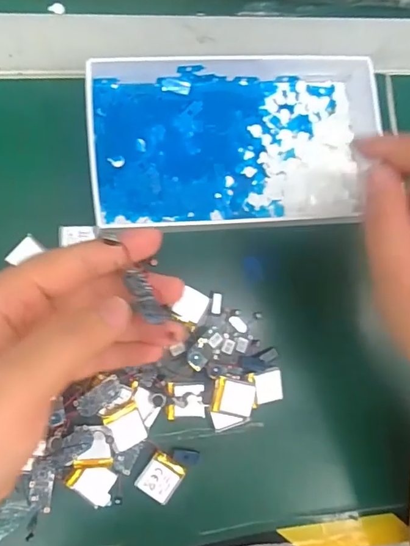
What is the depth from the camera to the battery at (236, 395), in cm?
26.8
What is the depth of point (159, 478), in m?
0.26
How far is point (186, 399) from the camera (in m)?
0.26
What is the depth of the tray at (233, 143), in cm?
28.1
